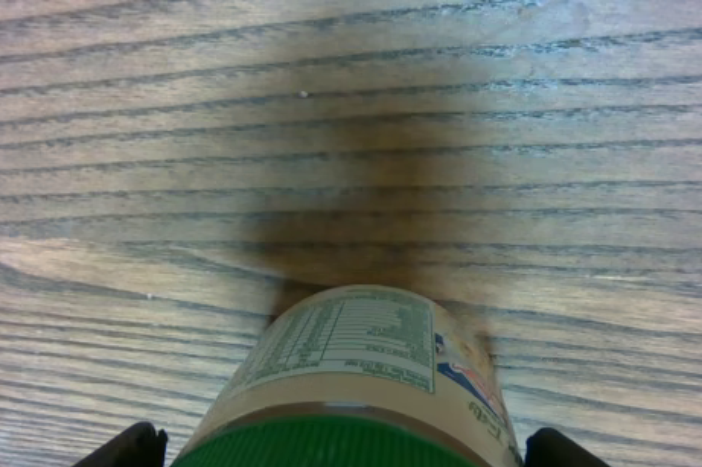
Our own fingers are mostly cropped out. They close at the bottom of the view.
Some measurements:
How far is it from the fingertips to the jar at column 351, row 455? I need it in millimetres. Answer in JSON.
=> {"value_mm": 31}
